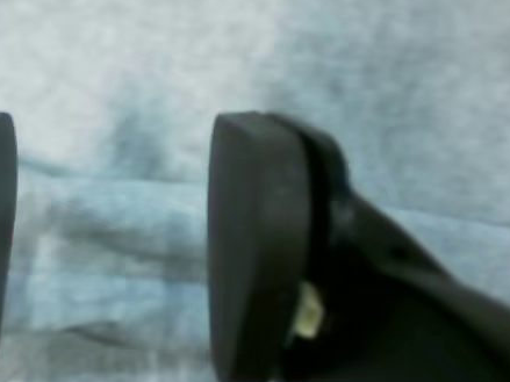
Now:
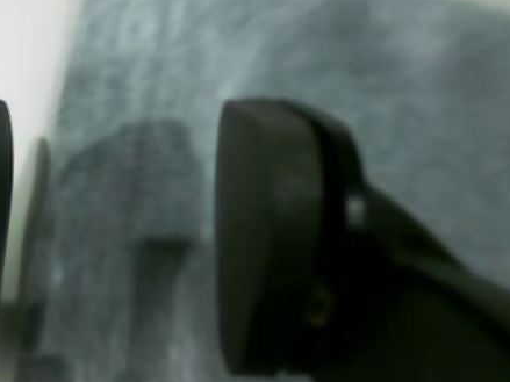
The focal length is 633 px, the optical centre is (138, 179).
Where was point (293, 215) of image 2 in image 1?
on the gripper
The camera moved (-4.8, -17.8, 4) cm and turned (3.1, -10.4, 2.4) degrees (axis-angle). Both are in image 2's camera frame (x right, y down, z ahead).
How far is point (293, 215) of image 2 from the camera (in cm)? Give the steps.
In image 1: it moves with the camera, so can't triangulate
Estimated depth ≈ 8.4 cm
